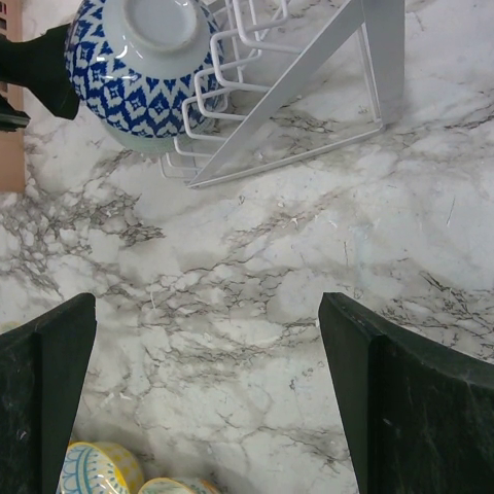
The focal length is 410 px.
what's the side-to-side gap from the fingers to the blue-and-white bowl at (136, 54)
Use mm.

47 mm to the left

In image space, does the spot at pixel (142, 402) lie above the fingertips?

no

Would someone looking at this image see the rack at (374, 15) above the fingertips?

yes

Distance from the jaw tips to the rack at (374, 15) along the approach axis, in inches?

3.4 in

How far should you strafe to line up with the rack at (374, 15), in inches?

2.6 in to the right

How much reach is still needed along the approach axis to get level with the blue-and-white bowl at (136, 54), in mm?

174 mm

